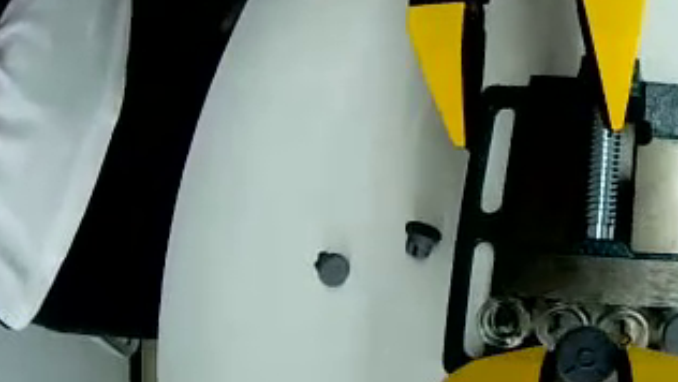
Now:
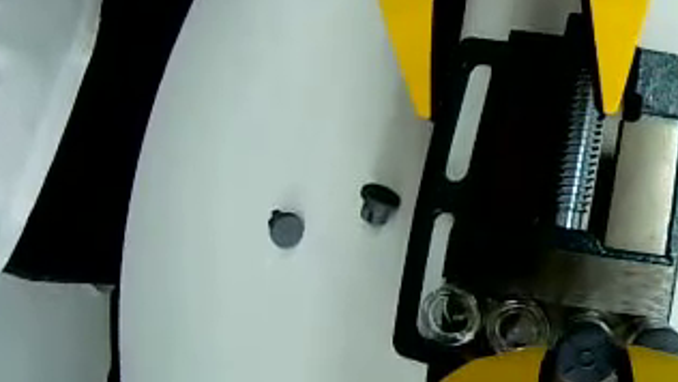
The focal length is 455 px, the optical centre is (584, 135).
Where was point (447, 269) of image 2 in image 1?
[492, 288]
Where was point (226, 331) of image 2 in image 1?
[274, 369]
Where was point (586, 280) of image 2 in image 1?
[619, 280]
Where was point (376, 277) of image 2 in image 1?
[423, 305]
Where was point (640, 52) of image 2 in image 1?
[645, 84]
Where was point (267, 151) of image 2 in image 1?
[307, 198]
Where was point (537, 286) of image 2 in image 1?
[577, 289]
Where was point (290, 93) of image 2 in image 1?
[326, 143]
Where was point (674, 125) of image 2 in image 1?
out of view
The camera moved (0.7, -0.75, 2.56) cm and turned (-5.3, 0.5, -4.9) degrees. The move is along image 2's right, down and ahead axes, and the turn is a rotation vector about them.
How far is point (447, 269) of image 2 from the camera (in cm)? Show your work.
Same point in image 1: (492, 288)
Lens distortion: too large to triangulate
Depth ≈ 14.5 cm
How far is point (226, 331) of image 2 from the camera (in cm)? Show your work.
Same point in image 1: (274, 369)
Lens distortion: too large to triangulate
Depth ≈ 17.3 cm
